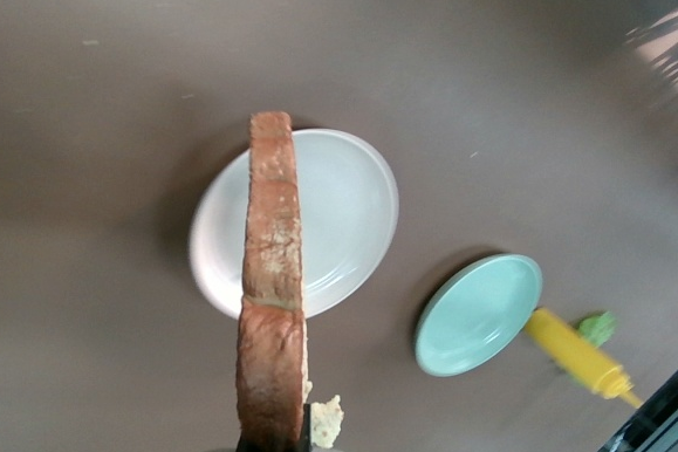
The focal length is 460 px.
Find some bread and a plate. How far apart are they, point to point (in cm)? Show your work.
Bread: at (271, 367), depth ≈ 11.7 cm
Plate: at (486, 302), depth ≈ 63.9 cm
Gap in the image plane ≈ 26.5 cm
Depth gap = 63.9 − 11.7 = 52.2 cm
Total distance = √(gap in the image plane² + depth gap²) = √(26.5² + 52.2²) = 58.5 cm
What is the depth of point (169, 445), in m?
0.533
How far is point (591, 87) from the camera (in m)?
0.510
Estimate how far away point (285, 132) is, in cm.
15.7
